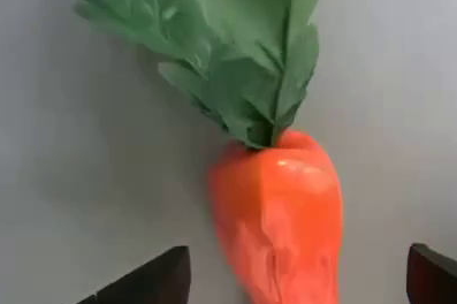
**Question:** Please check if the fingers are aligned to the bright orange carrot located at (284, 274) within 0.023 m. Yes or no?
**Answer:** Yes

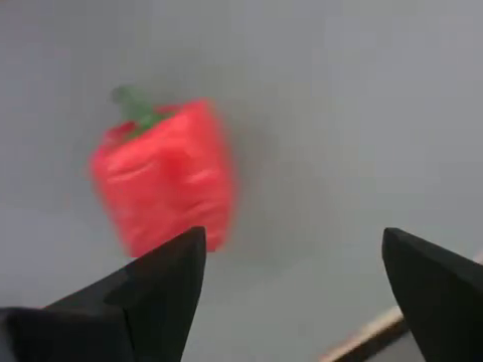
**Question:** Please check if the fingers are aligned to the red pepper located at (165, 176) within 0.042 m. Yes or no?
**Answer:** No

